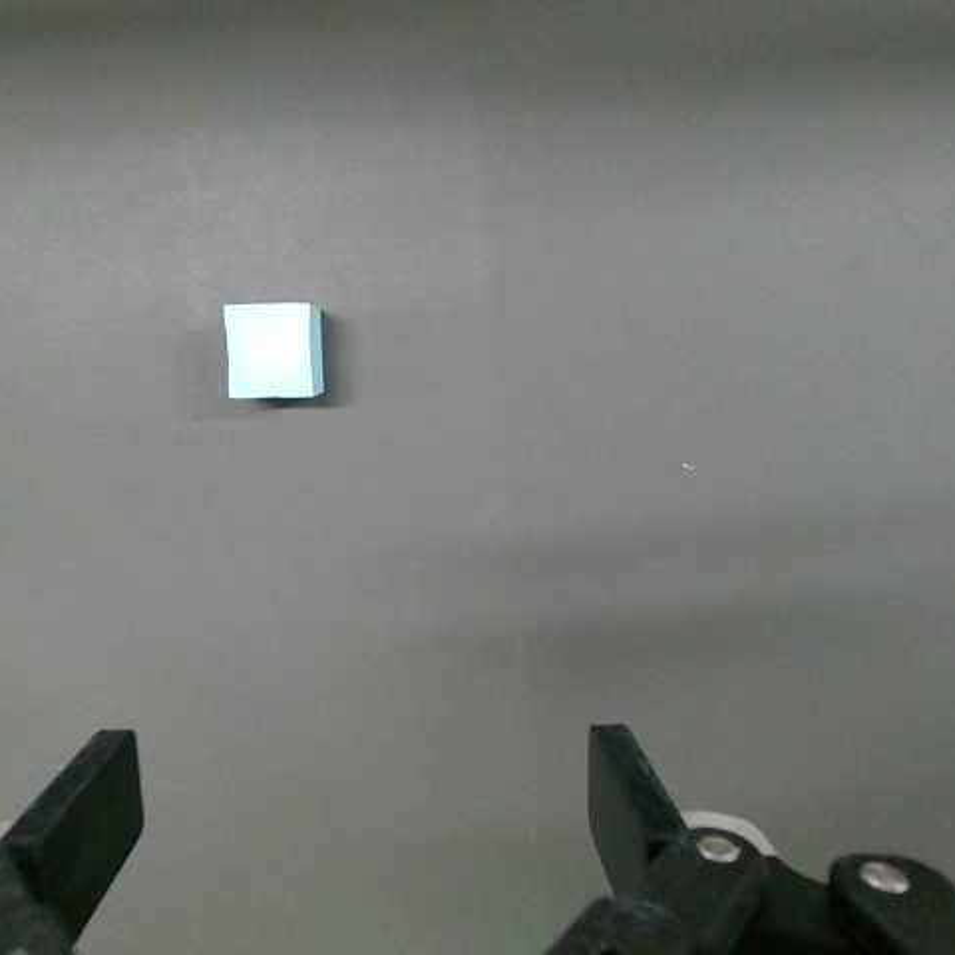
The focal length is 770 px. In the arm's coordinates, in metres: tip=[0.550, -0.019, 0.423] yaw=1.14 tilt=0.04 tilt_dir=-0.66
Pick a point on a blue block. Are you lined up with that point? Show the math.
Blue block: pixel (275, 337)
Where the gripper would land: (408, 495)
Gap right in the image ≈ -0.084 m
Gap up in the image ≈ 0.116 m
Image right, in the arm's axes = (cos(yaw), sin(yaw)) = (cos(1.14), sin(1.14)) = (0.418, 0.909)
Image up, in the arm's axes = (-sin(yaw), cos(yaw)) = (-0.909, 0.418)
Move = gap right × image right + gap up × image up = -0.084 × (0.418, 0.909) + 0.116 × (-0.909, 0.418) = (-0.141, -0.028) m
New position = tip + move = (0.550, -0.019) + (-0.141, -0.028) = (0.409, -0.047) m
Distance to move = √((-0.141)² + (-0.028)²) = 0.144 m
Lined up (within 0.02 m)? 0.144 ≥ 0.02, so no
